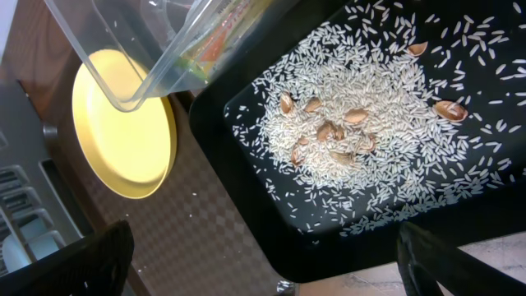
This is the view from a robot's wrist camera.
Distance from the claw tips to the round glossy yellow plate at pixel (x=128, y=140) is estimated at 31.3 cm.
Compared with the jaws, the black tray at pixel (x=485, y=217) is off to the right.
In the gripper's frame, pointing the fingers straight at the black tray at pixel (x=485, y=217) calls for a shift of 14.9 cm to the right and 4.4 cm down.
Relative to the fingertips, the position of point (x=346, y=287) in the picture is lower.
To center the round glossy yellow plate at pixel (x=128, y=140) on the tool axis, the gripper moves 17.6 cm to the left and 6.7 cm down.
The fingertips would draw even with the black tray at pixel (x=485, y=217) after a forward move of 6.9 cm.
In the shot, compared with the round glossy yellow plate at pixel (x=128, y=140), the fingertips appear lower.
